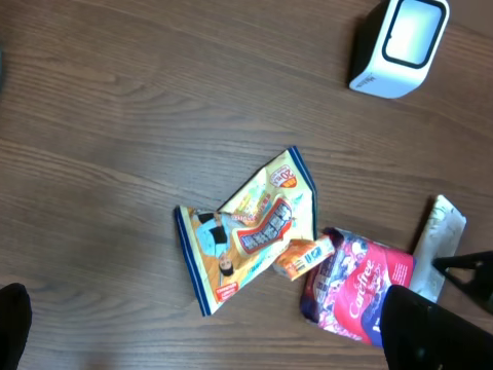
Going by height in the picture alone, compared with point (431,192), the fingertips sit lower.
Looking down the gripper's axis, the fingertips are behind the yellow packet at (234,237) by 28 centimetres.
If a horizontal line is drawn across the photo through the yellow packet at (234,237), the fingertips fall below it.
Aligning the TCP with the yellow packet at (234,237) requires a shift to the right.
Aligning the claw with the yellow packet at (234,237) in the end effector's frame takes 4 centimetres to the right and 17 centimetres down.
